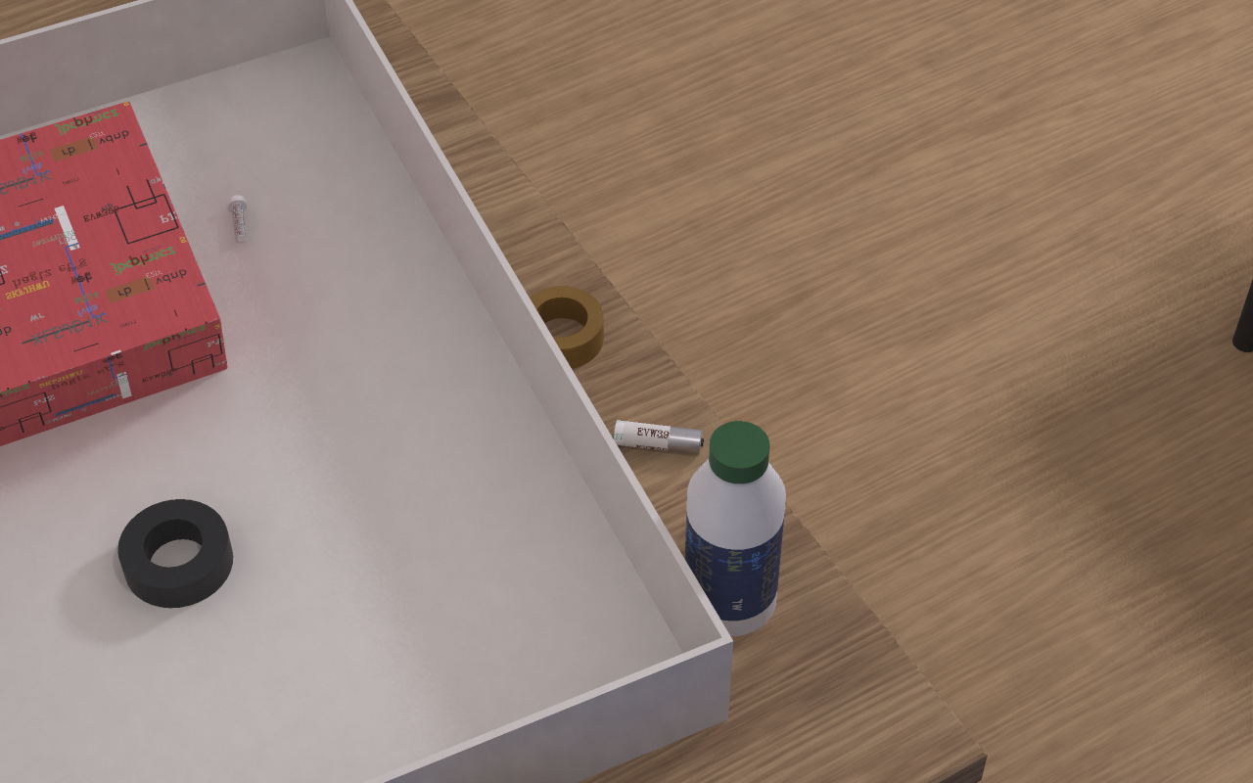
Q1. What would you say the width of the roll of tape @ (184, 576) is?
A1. 5.8 cm.

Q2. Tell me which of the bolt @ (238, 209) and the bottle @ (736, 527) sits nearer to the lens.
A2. The bottle.

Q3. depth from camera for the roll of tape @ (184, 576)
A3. 113.0 cm.

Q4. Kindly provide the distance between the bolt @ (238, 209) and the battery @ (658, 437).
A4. 32.1 cm.

